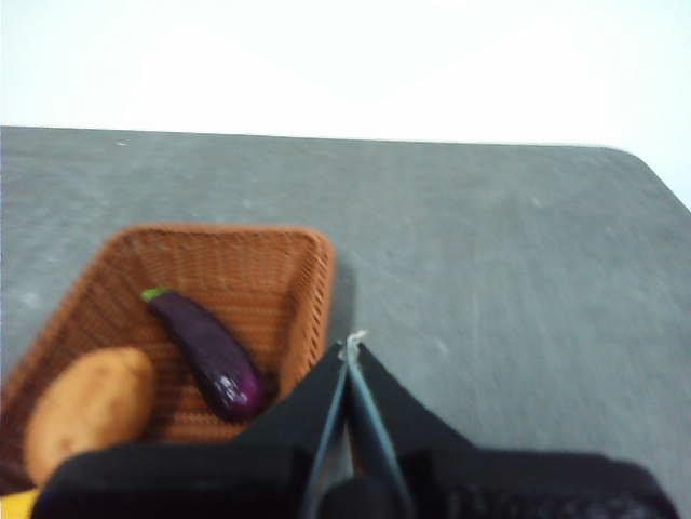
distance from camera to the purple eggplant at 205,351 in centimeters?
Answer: 34.1 cm
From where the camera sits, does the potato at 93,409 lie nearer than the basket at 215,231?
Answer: yep
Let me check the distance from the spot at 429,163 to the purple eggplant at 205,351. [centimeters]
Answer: 44.2 cm
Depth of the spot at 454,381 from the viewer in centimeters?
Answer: 38.9 cm
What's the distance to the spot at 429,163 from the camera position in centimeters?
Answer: 67.7 cm
